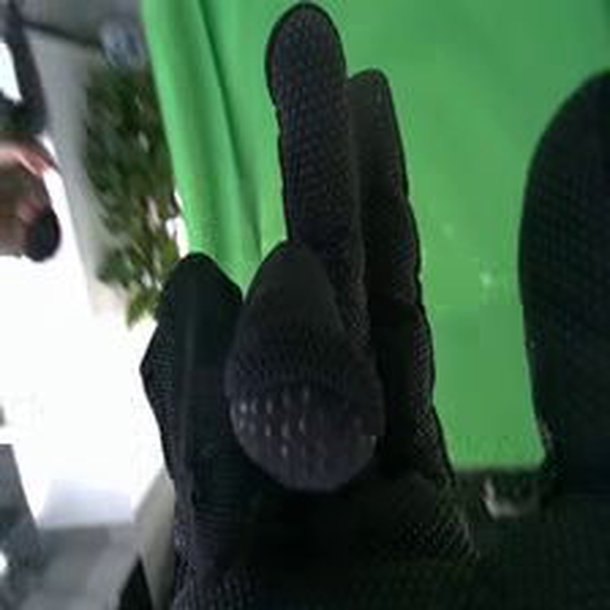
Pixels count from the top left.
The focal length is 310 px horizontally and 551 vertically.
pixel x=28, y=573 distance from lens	2.70 meters.
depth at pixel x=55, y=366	2.37 meters.
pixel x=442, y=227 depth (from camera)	1.12 meters.
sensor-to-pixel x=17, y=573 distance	2.69 meters.
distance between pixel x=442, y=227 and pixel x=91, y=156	2.58 meters.
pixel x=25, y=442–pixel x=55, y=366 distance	0.53 meters.
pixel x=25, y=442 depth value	2.51 meters.
